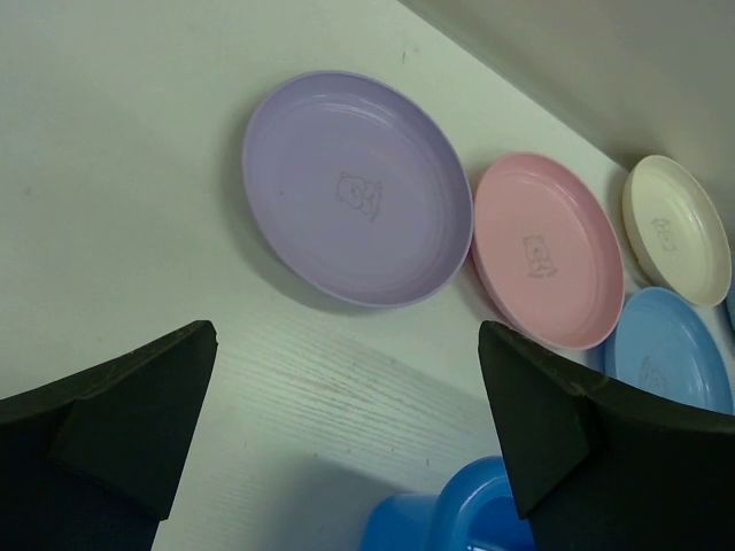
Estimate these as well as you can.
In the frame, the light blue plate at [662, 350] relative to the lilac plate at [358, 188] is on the right.
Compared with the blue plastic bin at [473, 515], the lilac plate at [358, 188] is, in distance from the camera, farther.
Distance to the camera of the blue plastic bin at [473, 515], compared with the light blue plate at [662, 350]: closer.
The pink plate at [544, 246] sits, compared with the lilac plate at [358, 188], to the right in the photo.
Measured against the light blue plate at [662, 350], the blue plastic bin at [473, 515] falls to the left in the image.
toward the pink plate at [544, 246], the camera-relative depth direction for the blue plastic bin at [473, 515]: farther
